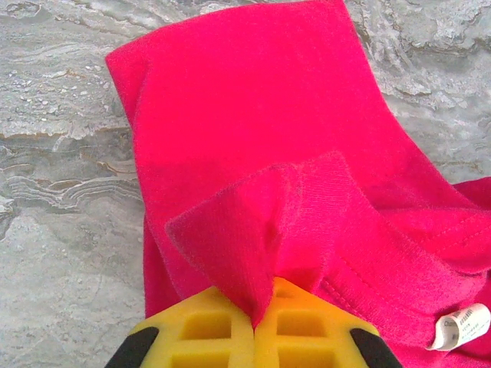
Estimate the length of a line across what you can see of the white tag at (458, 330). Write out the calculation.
Actual size ≈ 1.1 cm
Opposite edges: (452, 313), (464, 343)
Size in the image = √((464 − 452)² + (343 − 313)²) = 32 px
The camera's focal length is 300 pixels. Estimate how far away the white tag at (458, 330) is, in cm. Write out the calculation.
Distance = focal length × actual size ÷ size in the image = 300 × 1.1 ÷ 32 = 10.3 cm
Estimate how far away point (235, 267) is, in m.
0.069
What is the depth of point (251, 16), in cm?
21.5
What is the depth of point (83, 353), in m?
0.151
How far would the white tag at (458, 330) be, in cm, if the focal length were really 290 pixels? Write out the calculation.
Distance = focal length × actual size ÷ size in the image = 290 × 1.1 ÷ 32 = 10.0 cm
